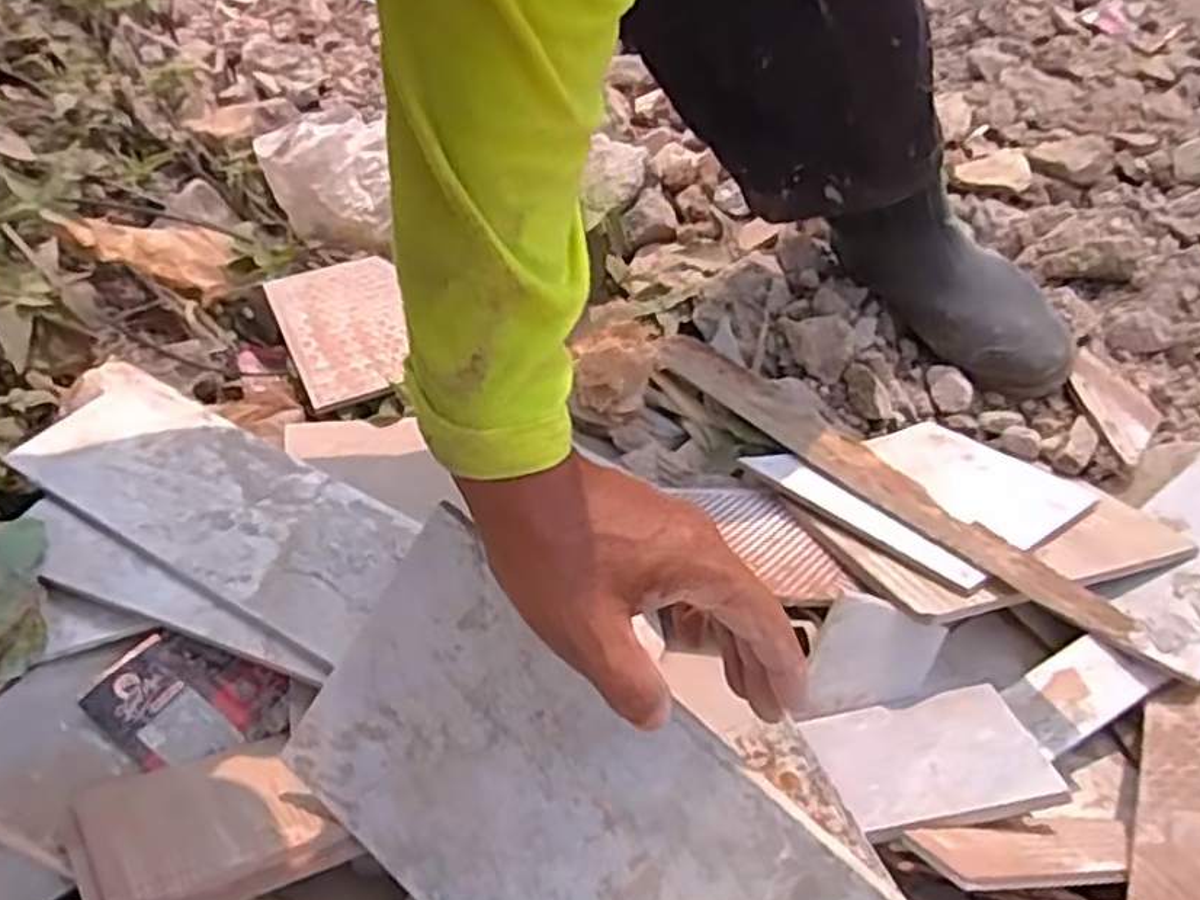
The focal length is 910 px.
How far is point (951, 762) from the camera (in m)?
0.489
